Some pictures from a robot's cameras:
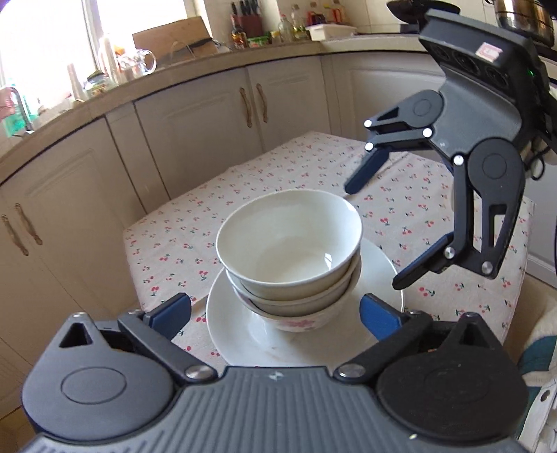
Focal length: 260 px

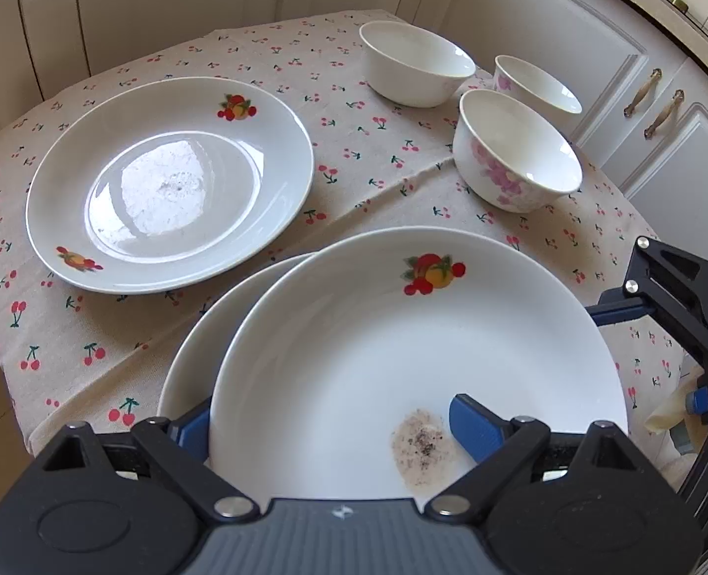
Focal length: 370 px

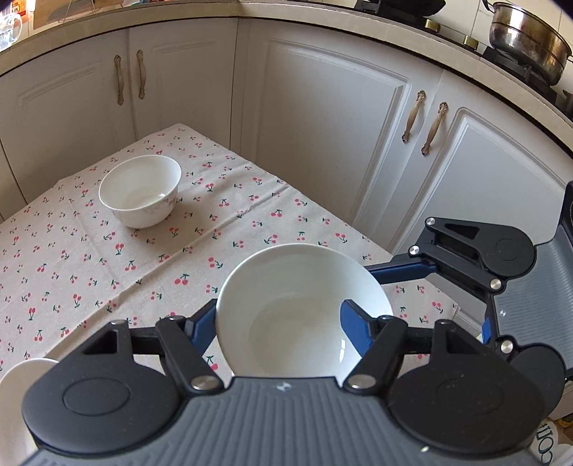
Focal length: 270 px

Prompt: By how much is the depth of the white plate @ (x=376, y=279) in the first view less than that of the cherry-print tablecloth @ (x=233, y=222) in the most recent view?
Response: 0.096 m

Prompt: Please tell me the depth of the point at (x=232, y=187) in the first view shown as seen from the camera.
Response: 0.516 m

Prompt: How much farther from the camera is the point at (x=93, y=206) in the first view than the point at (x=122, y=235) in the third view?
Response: 0.300 m

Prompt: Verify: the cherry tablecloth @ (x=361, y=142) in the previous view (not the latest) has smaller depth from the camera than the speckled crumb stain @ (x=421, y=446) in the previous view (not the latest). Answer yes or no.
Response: No

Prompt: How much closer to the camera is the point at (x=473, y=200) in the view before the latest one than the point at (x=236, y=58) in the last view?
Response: 0.473 m

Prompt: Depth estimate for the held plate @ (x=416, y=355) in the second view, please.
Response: 0.164 m

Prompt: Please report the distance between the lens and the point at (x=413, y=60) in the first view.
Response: 0.615 m

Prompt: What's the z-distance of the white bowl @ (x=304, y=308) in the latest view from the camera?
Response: 0.181 m

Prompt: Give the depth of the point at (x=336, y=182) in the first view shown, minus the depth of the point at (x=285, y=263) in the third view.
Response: 0.273 m

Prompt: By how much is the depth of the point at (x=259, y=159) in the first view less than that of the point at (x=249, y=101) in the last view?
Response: 0.220 m

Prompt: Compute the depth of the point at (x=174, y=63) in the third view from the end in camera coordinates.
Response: 0.872 m

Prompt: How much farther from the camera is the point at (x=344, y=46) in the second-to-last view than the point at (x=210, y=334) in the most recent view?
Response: 0.228 m

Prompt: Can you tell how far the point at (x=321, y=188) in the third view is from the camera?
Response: 0.844 m

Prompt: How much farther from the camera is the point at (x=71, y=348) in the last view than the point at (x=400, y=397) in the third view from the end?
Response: 0.149 m

